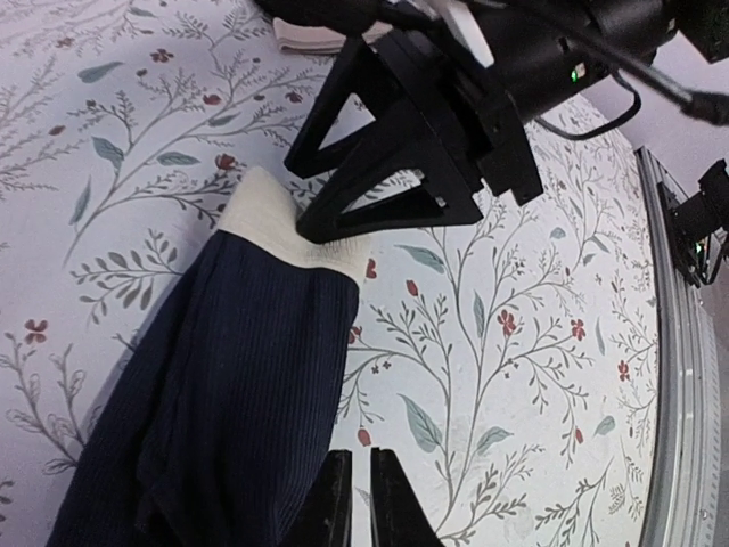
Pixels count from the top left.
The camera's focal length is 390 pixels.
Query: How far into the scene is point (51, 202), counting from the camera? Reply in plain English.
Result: Its depth is about 0.146 m.
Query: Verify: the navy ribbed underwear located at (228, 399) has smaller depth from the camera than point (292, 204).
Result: Yes.
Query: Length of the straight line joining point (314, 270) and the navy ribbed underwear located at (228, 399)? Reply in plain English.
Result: It comes to 0.066 m.
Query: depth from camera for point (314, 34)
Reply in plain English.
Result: Its depth is about 0.277 m.
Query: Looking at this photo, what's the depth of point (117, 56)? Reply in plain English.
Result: 0.201 m.
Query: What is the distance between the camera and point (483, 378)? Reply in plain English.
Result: It's 0.197 m away.
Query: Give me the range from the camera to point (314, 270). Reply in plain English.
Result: Roughly 0.165 m.
